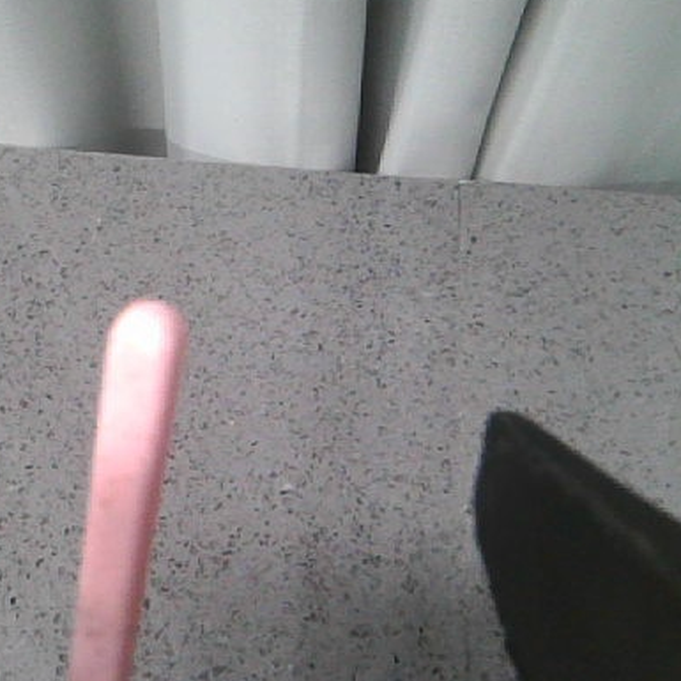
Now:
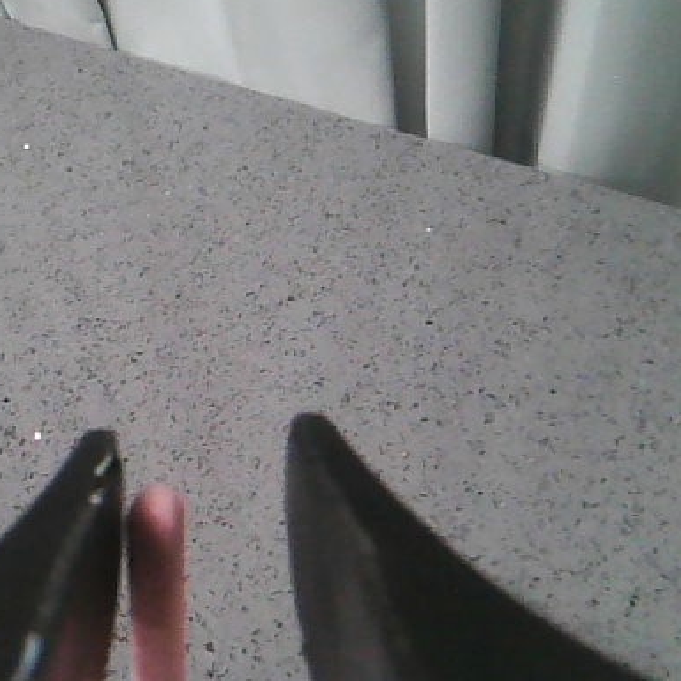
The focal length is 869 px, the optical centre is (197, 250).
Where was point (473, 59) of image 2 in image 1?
out of view
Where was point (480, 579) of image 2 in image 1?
on the gripper
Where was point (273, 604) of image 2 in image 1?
out of view
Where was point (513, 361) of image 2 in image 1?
out of view
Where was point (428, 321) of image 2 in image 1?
out of view
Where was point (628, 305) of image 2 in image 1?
out of view
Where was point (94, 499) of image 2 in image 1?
on the gripper
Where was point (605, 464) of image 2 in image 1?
out of view
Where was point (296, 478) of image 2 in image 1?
on the gripper
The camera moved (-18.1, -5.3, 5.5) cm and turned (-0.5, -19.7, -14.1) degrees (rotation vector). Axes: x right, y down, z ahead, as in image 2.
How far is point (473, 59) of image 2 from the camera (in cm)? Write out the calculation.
Same point in image 1: out of view, so can't triangulate
Estimated depth: about 42.0 cm
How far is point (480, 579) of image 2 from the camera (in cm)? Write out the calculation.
Same point in image 1: it moves with the camera, so can't triangulate
Estimated depth: about 7.6 cm
